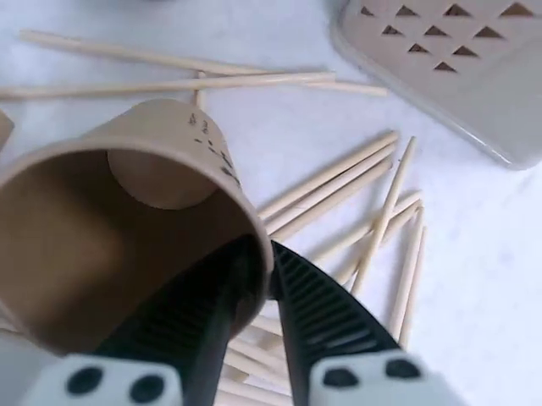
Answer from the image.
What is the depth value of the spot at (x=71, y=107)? 0.192 m
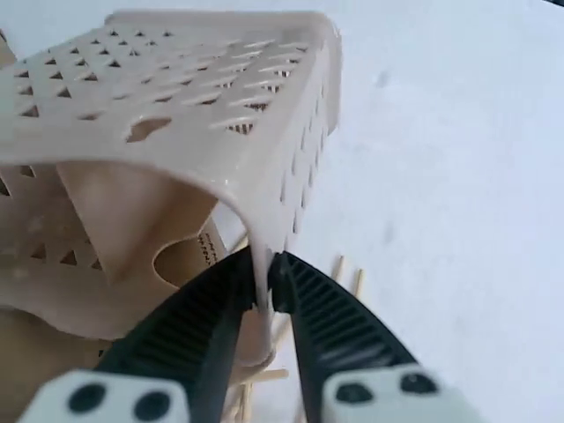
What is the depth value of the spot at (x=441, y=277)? 0.275 m
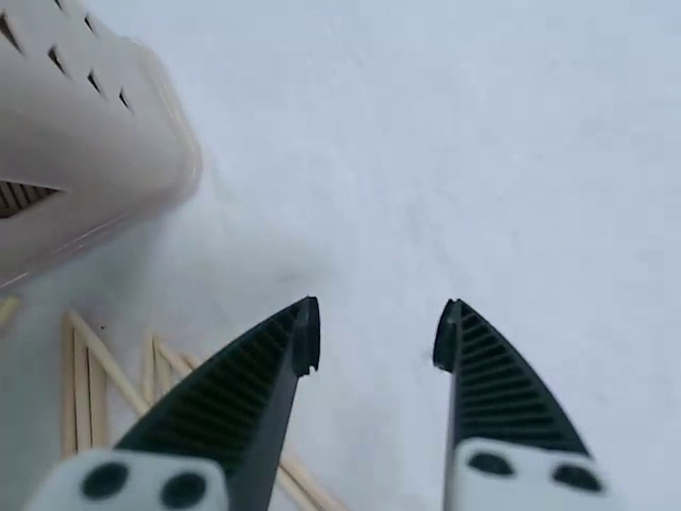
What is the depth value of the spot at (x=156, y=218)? 0.198 m
